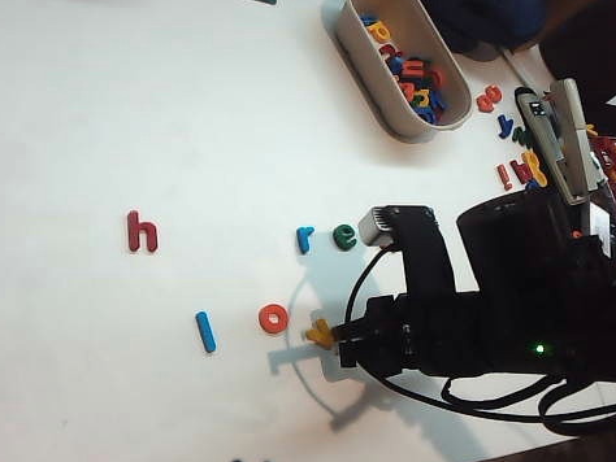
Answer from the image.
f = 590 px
What depth does the camera see the surface at <124, 277> at (inches)? Answer in JSON.

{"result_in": 17.2}

Say the depth of the surface at <146, 435>. Measure in inches. Answer in JSON.

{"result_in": 15.9}

How far does the surface at <3, 428> lie from the point of view of this shot (inches)? Answer in JSON.

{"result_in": 14.3}

